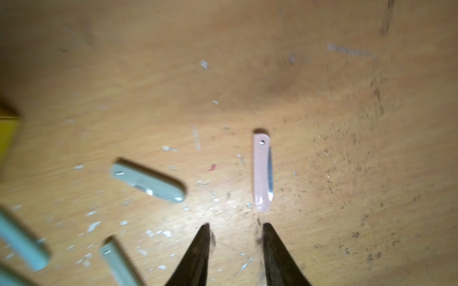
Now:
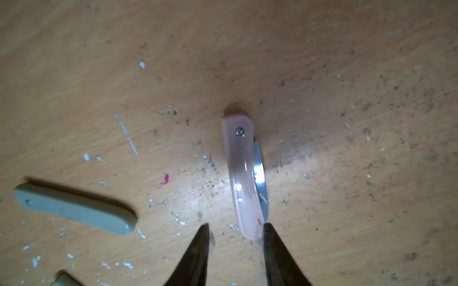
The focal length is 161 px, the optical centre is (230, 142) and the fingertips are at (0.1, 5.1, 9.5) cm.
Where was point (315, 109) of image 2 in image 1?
[300, 136]
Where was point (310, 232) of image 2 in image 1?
[296, 212]
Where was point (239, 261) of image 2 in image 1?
[249, 233]
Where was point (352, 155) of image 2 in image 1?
[319, 163]
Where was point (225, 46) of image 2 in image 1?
[259, 100]
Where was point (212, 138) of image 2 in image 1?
[245, 145]
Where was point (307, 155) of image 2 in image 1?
[296, 161]
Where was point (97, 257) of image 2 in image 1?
[146, 224]
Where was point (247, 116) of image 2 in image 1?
[267, 135]
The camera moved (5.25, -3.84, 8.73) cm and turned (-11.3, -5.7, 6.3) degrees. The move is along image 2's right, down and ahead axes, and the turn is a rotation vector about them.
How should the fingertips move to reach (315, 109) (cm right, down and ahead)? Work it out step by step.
Match in image 1: (300, 136)
Lens distortion: small, but non-square pixels can throw off triangulation
Depth ≈ 10.9 cm
Right of the camera = (x − centre x) × depth / focal length = (315 − 230) × 10.9 / 161 = 5.8 cm
Down from the camera = (y − centre y) × depth / focal length = (109 − 142) × 10.9 / 161 = -2.2 cm
From the fingertips = (right, down, depth) − fingertips = (5.8, -2.2, 10.9) − (0.1, 5.1, 9.5) = (5.7, -7.3, 1.4) cm
Between the fingers? no
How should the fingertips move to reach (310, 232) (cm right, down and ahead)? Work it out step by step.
Match in image 1: (296, 212)
Lens distortion: small
Without the rotation = (296, 212) rotated by (11.3, 5.7, -6.3) degrees = (317, 171)
Shift in y = 171 − 232 = -61 px
Pixels from centre = 171 − 142 = 29 px
Depth = (focal length × move down − pixels from centre × move ahead) / shift = (161 × (-3.84) − 29 × 8.73) / (-61) = (-618.24 − 253.17) / (-61) = -871.41 / (-61) = 14.3 cm
Right of the camera ≈ 7.1 cm
Down from the camera ≈ 7.5 cm
From the fingertips = (right, down, depth) − fingertips = (7.1, 7.5, 14.3) − (0.1, 5.1, 9.5) = (7.0, 2.4, 4.8) cm
Between the fingers? no
